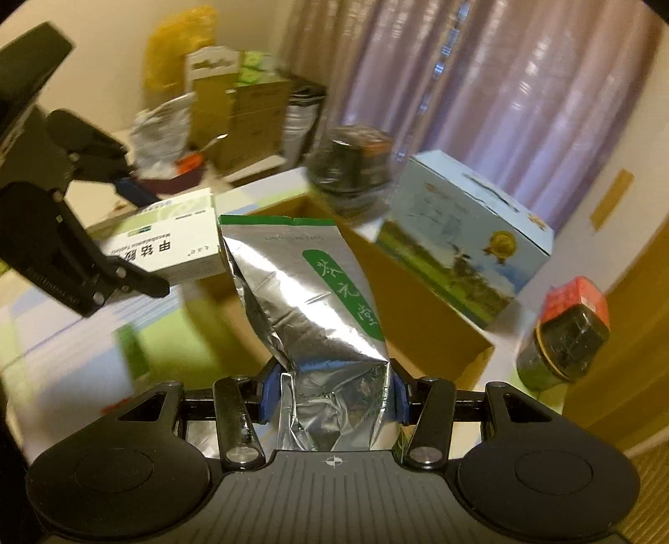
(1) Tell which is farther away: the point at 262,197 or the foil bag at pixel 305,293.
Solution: point at 262,197
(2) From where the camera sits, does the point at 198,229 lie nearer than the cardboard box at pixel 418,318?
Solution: yes
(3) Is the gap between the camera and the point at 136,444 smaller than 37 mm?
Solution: no
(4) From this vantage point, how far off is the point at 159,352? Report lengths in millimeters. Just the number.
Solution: 338
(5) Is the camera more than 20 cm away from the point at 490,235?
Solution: yes
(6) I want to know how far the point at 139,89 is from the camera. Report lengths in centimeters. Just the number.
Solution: 112.8
